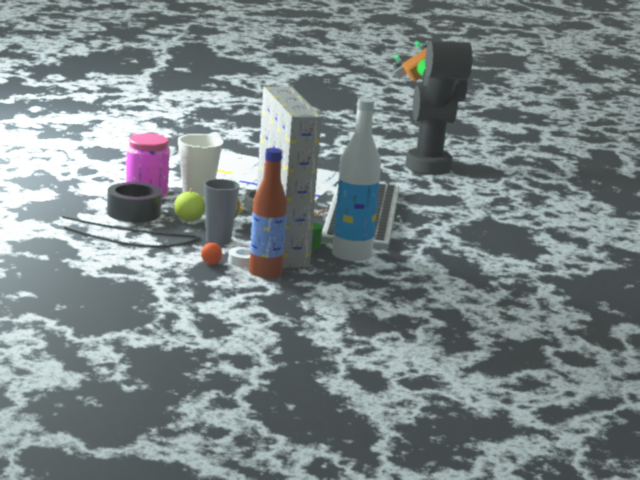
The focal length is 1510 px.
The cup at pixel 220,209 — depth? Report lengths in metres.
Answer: 2.80 meters.
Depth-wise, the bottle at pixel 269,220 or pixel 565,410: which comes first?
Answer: Pixel 565,410.
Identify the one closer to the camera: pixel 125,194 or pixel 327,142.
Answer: Pixel 125,194.
